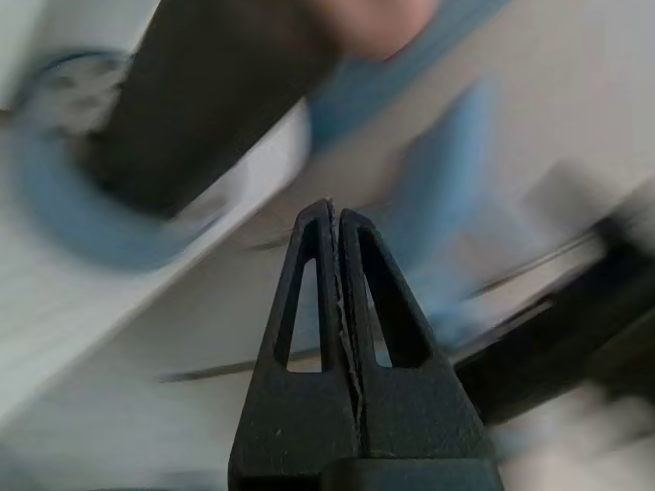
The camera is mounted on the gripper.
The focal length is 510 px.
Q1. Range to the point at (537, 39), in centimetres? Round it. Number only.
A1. 110

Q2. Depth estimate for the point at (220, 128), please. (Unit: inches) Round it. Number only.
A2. 9

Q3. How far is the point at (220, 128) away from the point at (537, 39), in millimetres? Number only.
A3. 1077

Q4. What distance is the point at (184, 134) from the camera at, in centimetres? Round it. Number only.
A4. 22

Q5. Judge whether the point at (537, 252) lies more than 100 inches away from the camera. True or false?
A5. false

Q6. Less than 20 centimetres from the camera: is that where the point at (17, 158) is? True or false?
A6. false

